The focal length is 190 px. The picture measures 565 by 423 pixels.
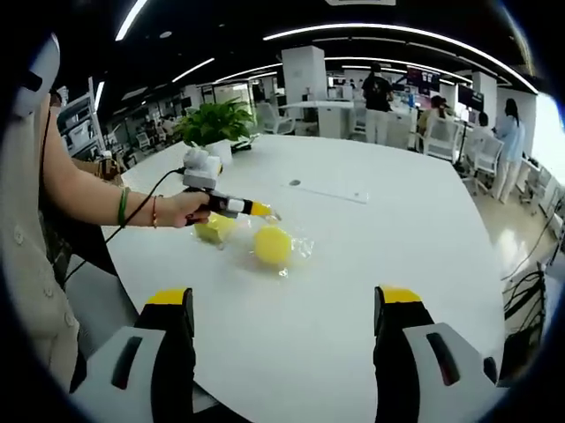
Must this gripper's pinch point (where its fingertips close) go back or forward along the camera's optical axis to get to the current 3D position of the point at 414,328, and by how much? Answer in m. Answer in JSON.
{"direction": "back", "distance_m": 0.073}

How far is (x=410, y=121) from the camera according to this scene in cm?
221.9

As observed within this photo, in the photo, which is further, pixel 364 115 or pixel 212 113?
pixel 364 115

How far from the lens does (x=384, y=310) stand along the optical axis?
2.91 inches

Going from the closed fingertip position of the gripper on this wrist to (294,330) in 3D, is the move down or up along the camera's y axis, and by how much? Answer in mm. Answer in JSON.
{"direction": "down", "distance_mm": 144}

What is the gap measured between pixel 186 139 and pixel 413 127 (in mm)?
3195

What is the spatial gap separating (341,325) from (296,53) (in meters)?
6.128

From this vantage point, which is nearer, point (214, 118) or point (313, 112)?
point (214, 118)

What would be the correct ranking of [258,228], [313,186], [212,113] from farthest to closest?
[212,113] > [313,186] > [258,228]

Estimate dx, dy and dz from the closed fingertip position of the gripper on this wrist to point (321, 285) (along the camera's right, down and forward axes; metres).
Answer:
(0.059, 0.089, 0.191)

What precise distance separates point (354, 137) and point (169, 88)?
571.9 centimetres

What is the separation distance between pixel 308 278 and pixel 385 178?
48.9 cm

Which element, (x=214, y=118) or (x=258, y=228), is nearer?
(x=258, y=228)

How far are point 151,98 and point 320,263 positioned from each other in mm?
6653

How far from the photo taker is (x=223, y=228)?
44.4 centimetres

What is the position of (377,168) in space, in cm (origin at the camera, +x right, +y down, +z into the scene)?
(38.1, -16.0, 68.0)

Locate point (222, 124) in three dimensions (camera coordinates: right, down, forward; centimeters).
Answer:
(-27.6, -37.3, 74.3)

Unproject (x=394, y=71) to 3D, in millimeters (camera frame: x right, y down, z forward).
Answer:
(3556, -4397, 3989)

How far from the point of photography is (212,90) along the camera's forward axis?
195.99 inches

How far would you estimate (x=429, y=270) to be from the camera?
0.288 meters

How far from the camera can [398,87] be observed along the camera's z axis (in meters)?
4.082

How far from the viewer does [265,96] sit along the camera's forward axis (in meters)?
4.999

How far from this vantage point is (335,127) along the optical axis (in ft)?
9.460

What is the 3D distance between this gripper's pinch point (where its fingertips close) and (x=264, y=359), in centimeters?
20.2

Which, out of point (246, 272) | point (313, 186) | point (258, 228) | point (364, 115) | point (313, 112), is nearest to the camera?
point (246, 272)

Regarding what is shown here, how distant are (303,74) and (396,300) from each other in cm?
585.7

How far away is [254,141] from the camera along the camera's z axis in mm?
1174
